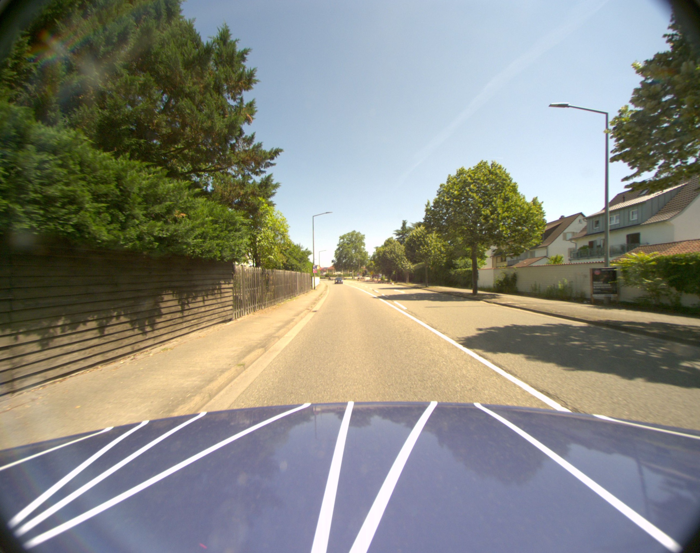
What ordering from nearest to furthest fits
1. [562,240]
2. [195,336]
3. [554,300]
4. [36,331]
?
[36,331], [195,336], [554,300], [562,240]

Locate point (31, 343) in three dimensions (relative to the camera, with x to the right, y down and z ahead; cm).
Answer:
(-407, 81, 313)

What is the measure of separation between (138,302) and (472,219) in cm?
1785

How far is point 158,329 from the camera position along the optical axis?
16.8 feet

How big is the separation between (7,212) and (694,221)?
3900 centimetres

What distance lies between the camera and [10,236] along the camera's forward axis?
2534mm

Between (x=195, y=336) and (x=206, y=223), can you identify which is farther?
(x=195, y=336)

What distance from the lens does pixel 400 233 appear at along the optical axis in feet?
246

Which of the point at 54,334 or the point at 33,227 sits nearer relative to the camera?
the point at 33,227

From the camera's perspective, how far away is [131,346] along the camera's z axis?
14.8 feet

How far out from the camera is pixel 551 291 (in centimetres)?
1423

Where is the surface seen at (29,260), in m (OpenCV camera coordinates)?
(-4.10, -0.24, 3.13)

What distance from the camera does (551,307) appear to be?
43.2ft

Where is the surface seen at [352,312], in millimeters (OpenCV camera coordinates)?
(57, 1660, 12254)

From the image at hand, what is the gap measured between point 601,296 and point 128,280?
15.9 meters

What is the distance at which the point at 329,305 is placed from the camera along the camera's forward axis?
1430cm

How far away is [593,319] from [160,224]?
13810 millimetres

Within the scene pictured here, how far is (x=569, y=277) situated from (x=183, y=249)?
16834 mm

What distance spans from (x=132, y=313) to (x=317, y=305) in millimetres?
10302

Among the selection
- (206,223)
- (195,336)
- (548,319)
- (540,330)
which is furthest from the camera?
(548,319)

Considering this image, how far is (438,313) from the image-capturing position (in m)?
11.8

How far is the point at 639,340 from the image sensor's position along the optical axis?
6.23 m

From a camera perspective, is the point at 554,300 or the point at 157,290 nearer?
the point at 157,290
